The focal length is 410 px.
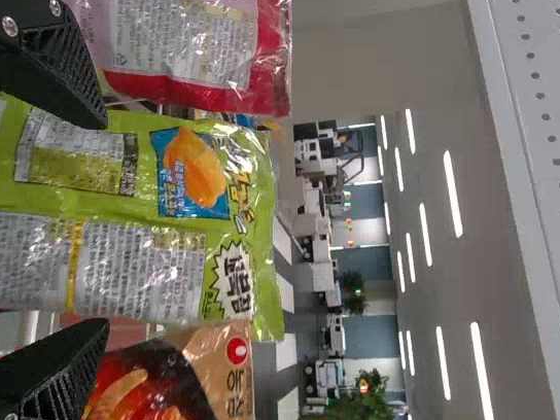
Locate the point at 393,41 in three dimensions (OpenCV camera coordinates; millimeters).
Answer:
(519, -772, 1890)

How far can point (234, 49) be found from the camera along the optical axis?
29.5cm

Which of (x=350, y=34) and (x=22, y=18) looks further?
(x=350, y=34)

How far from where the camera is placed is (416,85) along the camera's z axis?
6.944ft

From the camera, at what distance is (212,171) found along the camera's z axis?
27.1 cm

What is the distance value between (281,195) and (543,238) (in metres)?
6.02

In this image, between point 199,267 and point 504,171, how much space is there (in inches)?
8.01

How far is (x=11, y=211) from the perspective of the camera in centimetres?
21.4

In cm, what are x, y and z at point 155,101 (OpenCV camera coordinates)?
(-9.4, -8.3, 30.7)

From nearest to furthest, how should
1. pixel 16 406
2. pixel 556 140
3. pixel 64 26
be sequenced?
pixel 16 406, pixel 64 26, pixel 556 140

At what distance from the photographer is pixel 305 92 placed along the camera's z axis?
2150 mm

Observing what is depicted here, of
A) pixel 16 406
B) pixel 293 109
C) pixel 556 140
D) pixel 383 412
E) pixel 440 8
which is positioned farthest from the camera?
pixel 383 412

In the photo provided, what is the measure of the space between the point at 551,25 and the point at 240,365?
1.002ft

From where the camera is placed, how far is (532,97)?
275 millimetres

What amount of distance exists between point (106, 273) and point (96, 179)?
2.19 inches

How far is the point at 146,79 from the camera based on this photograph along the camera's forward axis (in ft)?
0.94

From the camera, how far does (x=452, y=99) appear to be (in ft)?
7.22

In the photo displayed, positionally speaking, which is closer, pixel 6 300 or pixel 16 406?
pixel 16 406

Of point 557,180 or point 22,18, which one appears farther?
point 557,180

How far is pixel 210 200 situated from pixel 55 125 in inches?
4.00

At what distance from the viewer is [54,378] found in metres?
0.11

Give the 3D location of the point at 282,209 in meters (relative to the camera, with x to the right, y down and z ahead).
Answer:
(0.036, -0.005, 6.386)
